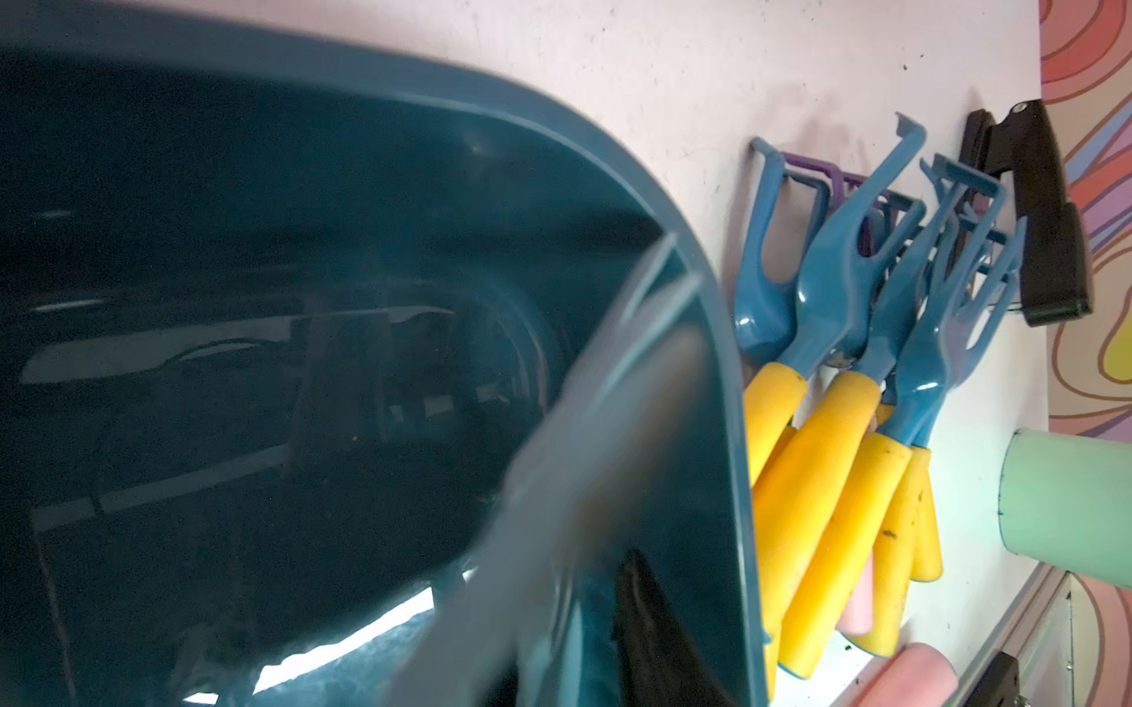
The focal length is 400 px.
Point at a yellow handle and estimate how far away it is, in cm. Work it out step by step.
Location: (839, 561)
Edges: (791, 670), (892, 439)
Span in the image = sqrt((892 - 791)**2 + (670 - 439)**2) = 252 px
Actual span ~ 9.9 cm
Distance from the camera = focal length * actual span / span in the image = 400 * 9.9 / 252 = 15.7 cm
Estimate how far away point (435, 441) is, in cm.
11.1
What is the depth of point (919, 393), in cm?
16.7
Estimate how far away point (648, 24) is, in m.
0.140
